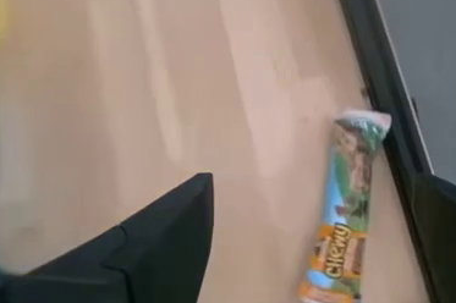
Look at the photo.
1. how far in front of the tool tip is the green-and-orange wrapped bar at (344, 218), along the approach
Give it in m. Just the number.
0.130
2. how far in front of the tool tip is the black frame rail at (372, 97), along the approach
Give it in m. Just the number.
0.206
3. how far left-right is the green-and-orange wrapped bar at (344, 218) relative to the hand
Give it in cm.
3.8 right
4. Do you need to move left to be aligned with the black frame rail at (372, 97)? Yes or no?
no
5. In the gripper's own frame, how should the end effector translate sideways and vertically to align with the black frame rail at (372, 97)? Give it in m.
0.069 right; 0.031 down
